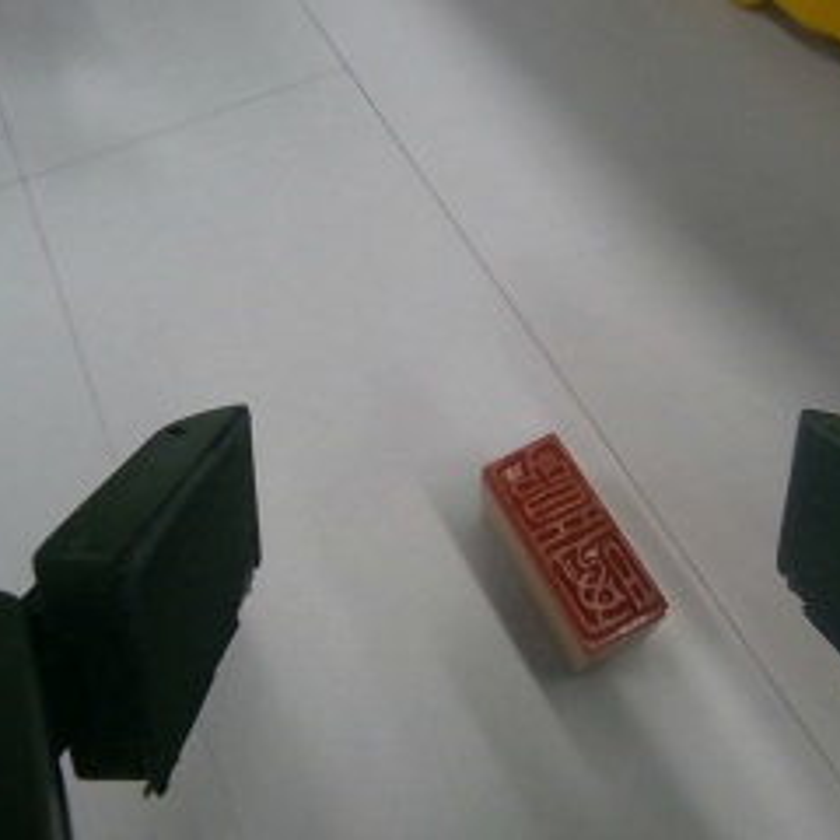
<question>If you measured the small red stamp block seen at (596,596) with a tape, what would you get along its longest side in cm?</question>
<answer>3.6</answer>
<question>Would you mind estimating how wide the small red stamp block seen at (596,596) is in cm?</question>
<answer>1.7</answer>
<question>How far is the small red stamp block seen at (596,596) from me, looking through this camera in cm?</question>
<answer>12.0</answer>
